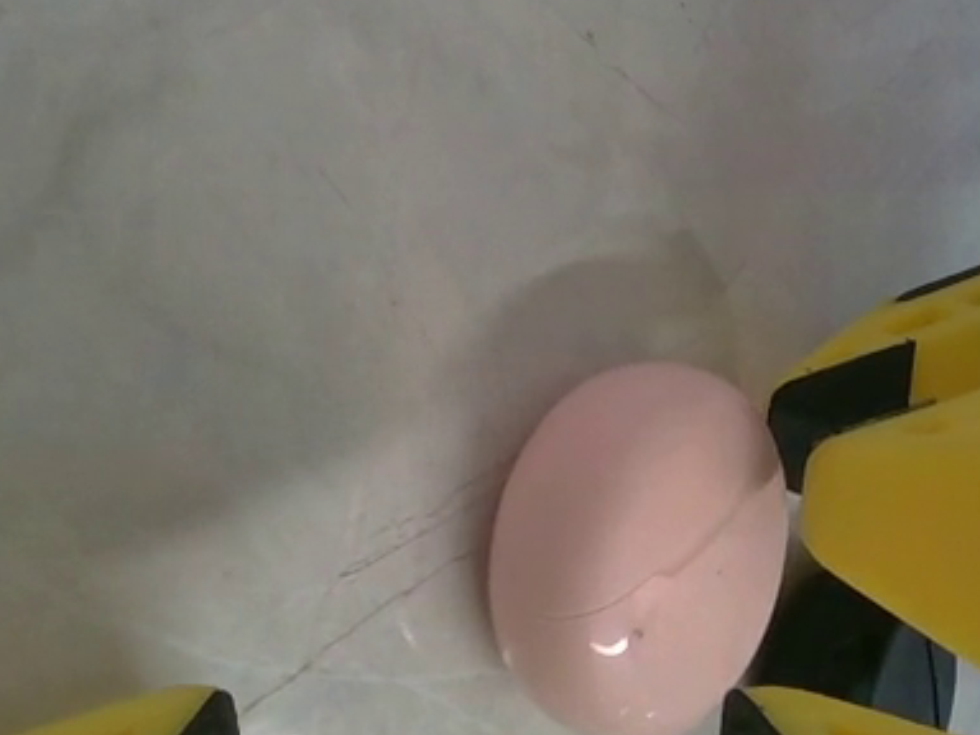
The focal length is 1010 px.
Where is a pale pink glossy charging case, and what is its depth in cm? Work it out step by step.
Position in the image: (644, 509)
Opposite edges: (592, 734), (684, 368)
Span in the image = √((684 - 592)² + (734 - 368)²) = 377 px
Real span ≈ 4.7 cm
Distance = focal length · real span / span in the image = 1010 · 4.7 / 377 = 12.6 cm
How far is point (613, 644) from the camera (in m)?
0.12
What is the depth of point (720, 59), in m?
0.15
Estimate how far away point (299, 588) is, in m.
0.11
